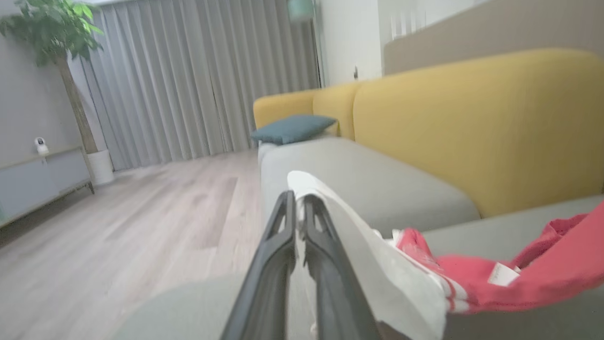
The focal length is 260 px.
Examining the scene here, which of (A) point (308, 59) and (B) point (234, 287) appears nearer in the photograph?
(B) point (234, 287)

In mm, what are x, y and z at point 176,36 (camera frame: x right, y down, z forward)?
(-1564, -1681, 3251)

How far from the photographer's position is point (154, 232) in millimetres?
1507

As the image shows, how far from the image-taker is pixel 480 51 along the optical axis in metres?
1.010

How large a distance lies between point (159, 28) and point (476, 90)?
12.143 feet

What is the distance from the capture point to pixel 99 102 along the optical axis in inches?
129.87

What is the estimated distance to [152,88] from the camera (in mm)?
3344

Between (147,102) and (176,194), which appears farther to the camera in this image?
(147,102)

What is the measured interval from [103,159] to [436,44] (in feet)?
10.575

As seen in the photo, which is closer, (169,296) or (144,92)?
(169,296)

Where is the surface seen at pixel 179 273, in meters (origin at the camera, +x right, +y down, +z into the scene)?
(-0.522, 0.441, 1.087)

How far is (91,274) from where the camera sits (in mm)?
1150

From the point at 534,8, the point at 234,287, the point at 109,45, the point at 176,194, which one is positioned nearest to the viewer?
the point at 234,287

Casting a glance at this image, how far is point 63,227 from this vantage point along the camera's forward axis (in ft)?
5.784

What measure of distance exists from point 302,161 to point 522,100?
763mm

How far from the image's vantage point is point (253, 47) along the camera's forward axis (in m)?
3.422

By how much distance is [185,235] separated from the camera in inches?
55.56

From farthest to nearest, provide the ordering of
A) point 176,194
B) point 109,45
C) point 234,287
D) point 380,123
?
point 109,45
point 176,194
point 380,123
point 234,287

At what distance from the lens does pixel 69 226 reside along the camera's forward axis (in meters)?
1.769

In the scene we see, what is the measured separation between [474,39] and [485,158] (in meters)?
0.638

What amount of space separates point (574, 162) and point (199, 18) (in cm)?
377.7

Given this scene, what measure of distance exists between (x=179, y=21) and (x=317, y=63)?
5.962 ft

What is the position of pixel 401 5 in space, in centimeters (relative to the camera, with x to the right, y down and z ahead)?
(65.4, -108.1, 171.4)
